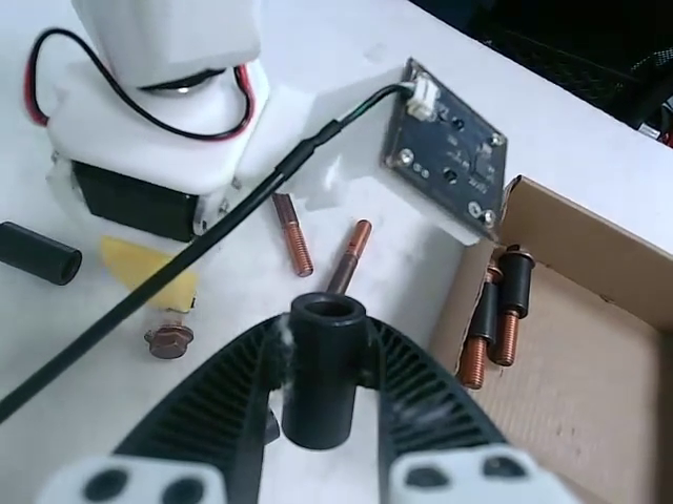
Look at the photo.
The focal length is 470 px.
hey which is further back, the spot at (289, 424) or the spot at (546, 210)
spot at (546, 210)

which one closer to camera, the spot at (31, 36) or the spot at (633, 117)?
spot at (31, 36)

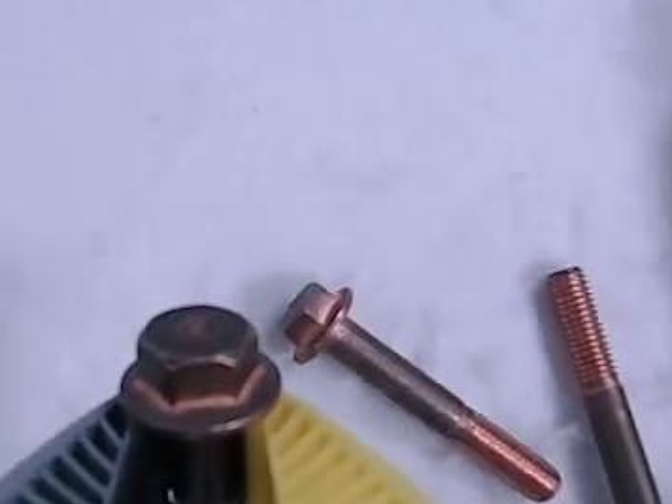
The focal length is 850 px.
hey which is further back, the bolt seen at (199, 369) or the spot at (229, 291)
spot at (229, 291)

